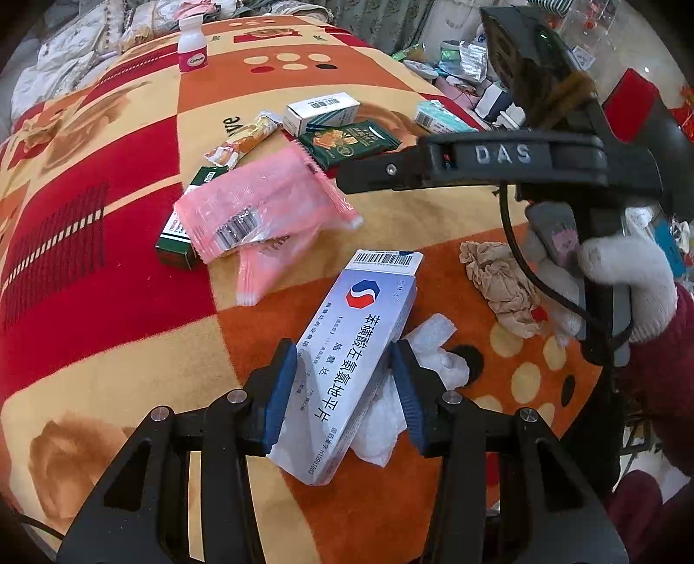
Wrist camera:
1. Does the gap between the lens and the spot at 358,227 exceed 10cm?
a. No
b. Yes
b
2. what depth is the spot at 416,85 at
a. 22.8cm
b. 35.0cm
b
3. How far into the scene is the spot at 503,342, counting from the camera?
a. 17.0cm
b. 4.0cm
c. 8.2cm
a
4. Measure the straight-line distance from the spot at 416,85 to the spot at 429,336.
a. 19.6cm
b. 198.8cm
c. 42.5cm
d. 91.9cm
c
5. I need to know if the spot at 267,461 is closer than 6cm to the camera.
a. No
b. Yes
a
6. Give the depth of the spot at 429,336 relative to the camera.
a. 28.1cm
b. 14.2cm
b
